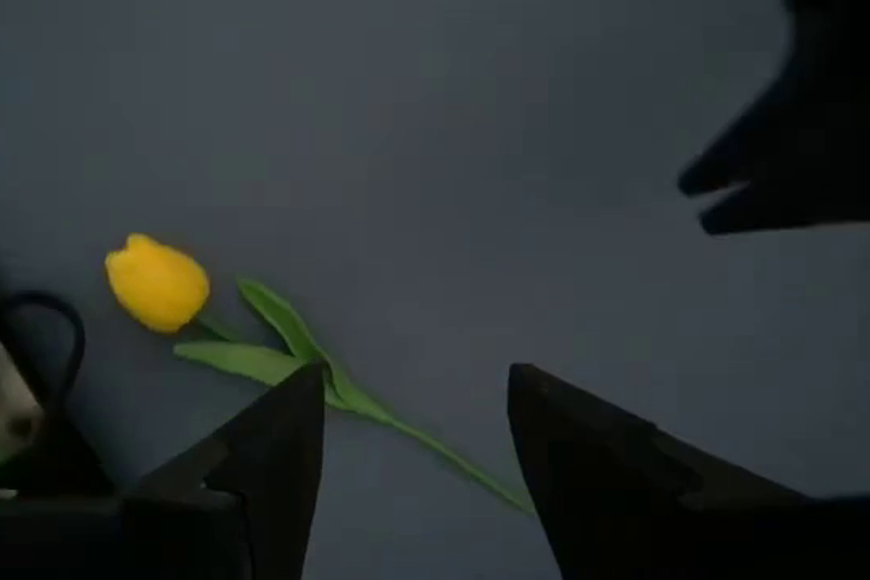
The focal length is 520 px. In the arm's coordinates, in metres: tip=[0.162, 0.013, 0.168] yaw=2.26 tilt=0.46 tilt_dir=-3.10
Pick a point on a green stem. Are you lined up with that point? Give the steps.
Green stem: at (426, 440)
Where the gripper would land: (296, 336)
Offset right in the image ≈ 0.075 m
Offset up in the image ≈ -0.062 m
Image right, in the arm's axes = (cos(yaw), sin(yaw)) = (cos(2.26), sin(2.26)) = (-0.636, 0.772)
Image up, in the arm's axes = (-sin(yaw), cos(yaw)) = (-0.772, -0.636)
Move = offset right * image right + offset up * image up = 0.075 * (-0.636, 0.772) + (-0.062) * (-0.772, -0.636) = (0.000, 0.097) m
Target = tip + move = (0.162, 0.013) + (0.000, 0.097) = (0.162, 0.110) m
Distance to move = sqrt(0.000^2 + 0.097^2) = 0.097 m
Lined up (within 0.02 m)? 0.097 >= 0.02, so no
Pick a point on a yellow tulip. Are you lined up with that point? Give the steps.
Yellow tulip: at (158, 279)
Where the gripper would land: (296, 336)
Offset right in the image ≈ -0.067 m
Offset up in the image ≈ 0.029 m
Image right, in the arm's axes = (cos(yaw), sin(yaw)) = (cos(2.26), sin(2.26)) = (-0.636, 0.772)
Image up, in the arm's axes = (-sin(yaw), cos(yaw)) = (-0.772, -0.636)
Move = offset right * image right + offset up * image up = -0.067 * (-0.636, 0.772) + 0.029 * (-0.772, -0.636) = (0.020, -0.070) m
Target = tip + move = (0.162, 0.013) + (0.020, -0.070) = (0.182, -0.057) m
Distance to move = sqrt(0.020^2 + (-0.070)^2) = 0.073 m
Lined up (within 0.02 m)? 0.073 >= 0.02, so no
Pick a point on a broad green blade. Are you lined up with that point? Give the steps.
Broad green blade: at (265, 300)
Where the gripper would land: (296, 336)
Offset right in the image ≈ -0.017 m
Offset up in the image ≈ 0.019 m
Image right, in the arm's axes = (cos(yaw), sin(yaw)) = (cos(2.26), sin(2.26)) = (-0.636, 0.772)
Image up, in the arm's axes = (-sin(yaw), cos(yaw)) = (-0.772, -0.636)
Move = offset right * image right + offset up * image up = -0.017 * (-0.636, 0.772) + 0.019 * (-0.772, -0.636) = (-0.004, -0.025) m
Target = tip + move = (0.162, 0.013) + (-0.004, -0.025) = (0.158, -0.012) m
Distance to move = sqrt((-0.004)^2 + (-0.025)^2) = 0.025 m
Lined up (within 0.02 m)? 0.025 >= 0.02, so no
